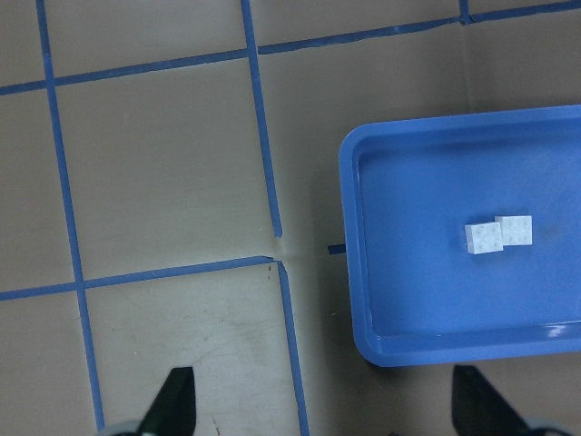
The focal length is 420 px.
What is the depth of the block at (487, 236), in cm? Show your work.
Real size ≈ 3.6 cm
Edges: (467, 240), (501, 235)
Apparent size = √((501 − 467)² + (240 − 235)²) = 34 px
Depth = focal length × real size / apparent size = 420 × 3.6 / 34 = 44.5 cm
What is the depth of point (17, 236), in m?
0.500
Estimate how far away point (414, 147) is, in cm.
48.3
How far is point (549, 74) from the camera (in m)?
0.479
